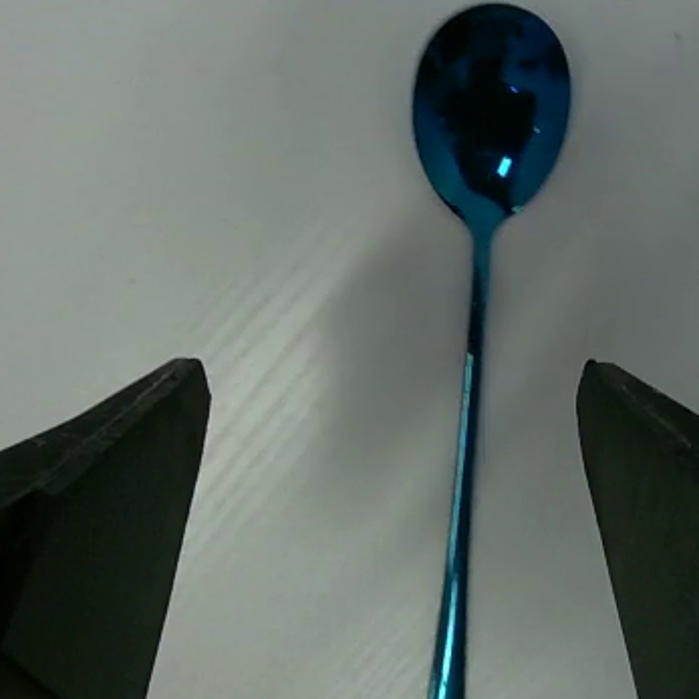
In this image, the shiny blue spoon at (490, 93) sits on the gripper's right.
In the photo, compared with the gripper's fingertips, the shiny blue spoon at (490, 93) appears higher.
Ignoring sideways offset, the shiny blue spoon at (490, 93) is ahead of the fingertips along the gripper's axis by 3.6 in.
